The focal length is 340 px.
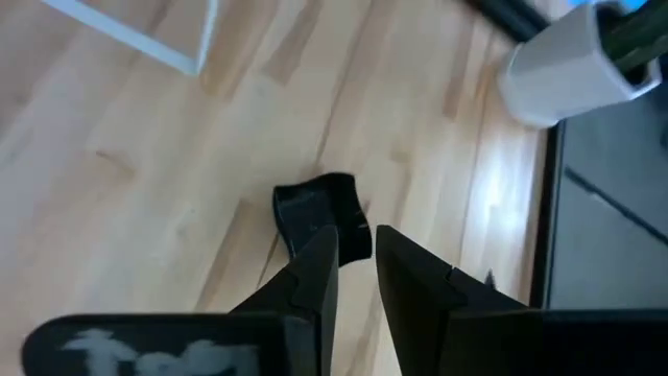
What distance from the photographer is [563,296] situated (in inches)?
18.26

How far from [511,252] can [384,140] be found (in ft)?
0.781

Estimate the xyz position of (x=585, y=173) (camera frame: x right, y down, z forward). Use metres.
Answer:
(0.406, -0.019, 0.540)

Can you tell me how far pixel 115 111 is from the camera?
28.4 cm

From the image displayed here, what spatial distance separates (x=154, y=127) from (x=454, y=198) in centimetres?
34.4

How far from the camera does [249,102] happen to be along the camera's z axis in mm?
336

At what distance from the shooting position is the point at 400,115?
0.416 meters

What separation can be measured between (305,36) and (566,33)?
320 millimetres

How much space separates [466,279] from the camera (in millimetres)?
71

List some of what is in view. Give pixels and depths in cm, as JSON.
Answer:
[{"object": "plate", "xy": [314, 204], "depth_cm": 30.0}]

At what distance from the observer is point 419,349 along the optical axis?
0.073 metres

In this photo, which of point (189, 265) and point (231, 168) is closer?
point (189, 265)

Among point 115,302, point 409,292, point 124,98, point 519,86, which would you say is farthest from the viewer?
point 519,86

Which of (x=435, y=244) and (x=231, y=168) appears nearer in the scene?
(x=231, y=168)

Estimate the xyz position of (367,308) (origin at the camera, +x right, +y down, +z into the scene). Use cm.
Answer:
(3.8, 12.7, 35.1)

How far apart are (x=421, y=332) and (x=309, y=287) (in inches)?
1.02

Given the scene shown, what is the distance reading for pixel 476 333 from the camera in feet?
0.164

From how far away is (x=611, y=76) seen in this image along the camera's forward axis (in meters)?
0.385
